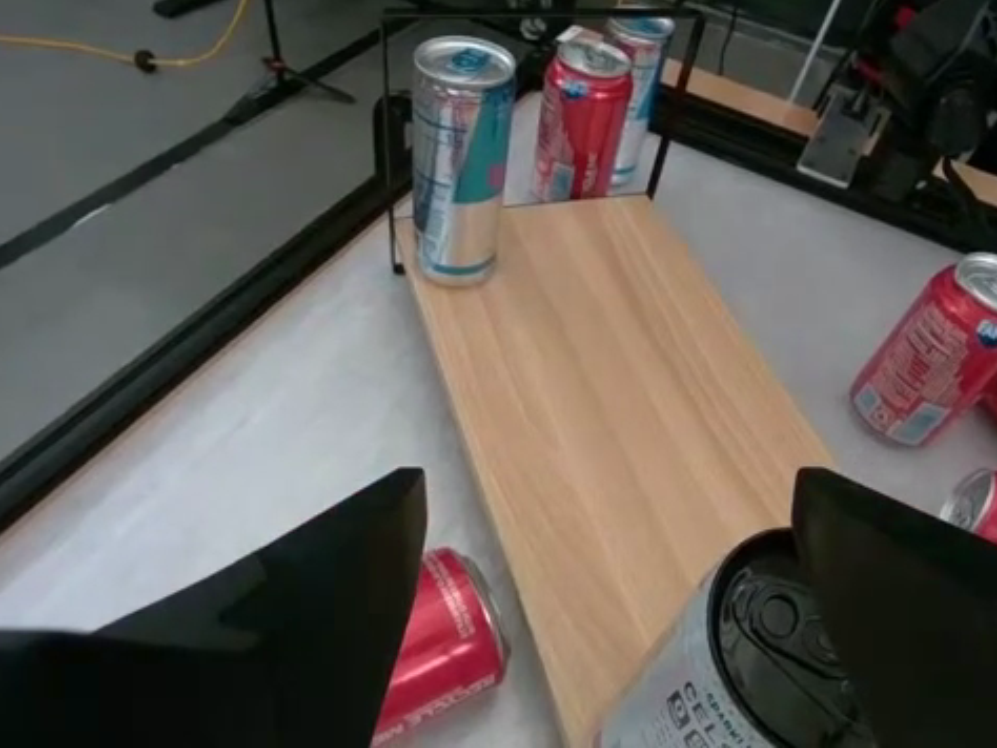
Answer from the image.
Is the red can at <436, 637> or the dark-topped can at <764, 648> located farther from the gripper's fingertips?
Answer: red can
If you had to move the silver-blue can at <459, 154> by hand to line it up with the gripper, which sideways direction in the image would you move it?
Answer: right
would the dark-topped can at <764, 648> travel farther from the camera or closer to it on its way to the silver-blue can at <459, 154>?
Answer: farther
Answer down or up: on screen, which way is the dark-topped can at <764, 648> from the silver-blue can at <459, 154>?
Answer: down
